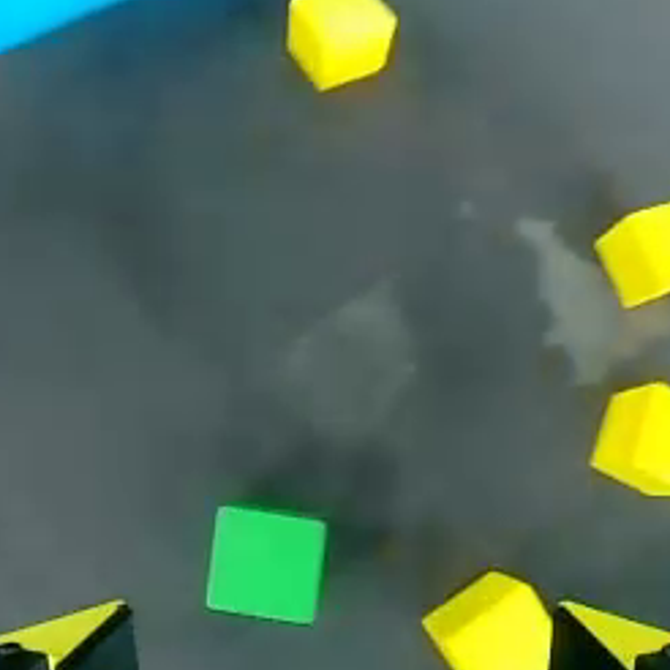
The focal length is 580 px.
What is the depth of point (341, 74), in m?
0.197
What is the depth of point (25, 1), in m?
0.166
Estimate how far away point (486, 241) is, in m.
0.202
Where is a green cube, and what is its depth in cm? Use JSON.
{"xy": [268, 562], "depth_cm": 15.0}
